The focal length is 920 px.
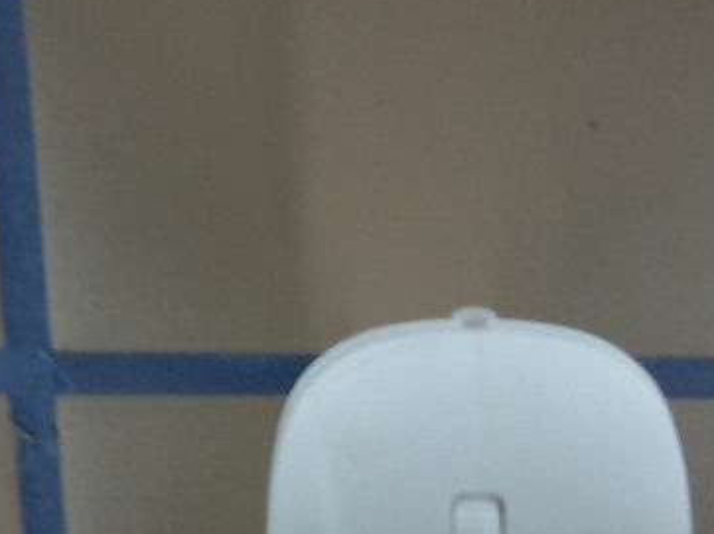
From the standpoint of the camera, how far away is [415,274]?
0.201m

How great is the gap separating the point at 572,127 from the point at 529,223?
0.022 m

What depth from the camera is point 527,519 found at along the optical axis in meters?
0.123

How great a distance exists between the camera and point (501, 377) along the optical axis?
125mm

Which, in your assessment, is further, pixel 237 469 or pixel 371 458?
pixel 237 469

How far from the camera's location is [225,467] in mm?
209

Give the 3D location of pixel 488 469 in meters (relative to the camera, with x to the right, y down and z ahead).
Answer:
(0.018, 0.028, 0.123)

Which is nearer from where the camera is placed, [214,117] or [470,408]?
[470,408]

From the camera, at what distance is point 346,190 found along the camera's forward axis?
0.197 metres

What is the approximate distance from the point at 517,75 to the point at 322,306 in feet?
0.211

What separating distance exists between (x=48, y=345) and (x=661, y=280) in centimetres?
13.6

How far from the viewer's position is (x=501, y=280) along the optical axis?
0.201m

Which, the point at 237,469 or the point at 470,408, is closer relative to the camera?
the point at 470,408

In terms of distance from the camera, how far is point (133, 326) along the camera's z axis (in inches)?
7.97

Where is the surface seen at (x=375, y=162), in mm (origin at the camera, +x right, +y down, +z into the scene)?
(4, -22, 196)

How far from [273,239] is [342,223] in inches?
0.60

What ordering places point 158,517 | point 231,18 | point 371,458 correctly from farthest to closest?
point 158,517
point 231,18
point 371,458

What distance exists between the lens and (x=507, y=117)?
0.195 m

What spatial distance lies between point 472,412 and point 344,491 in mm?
21

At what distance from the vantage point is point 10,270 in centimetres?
20.0

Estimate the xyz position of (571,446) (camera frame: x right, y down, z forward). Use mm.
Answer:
(29, 25, 124)

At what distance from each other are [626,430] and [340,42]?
4.09 inches

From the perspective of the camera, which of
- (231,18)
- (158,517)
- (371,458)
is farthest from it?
(158,517)
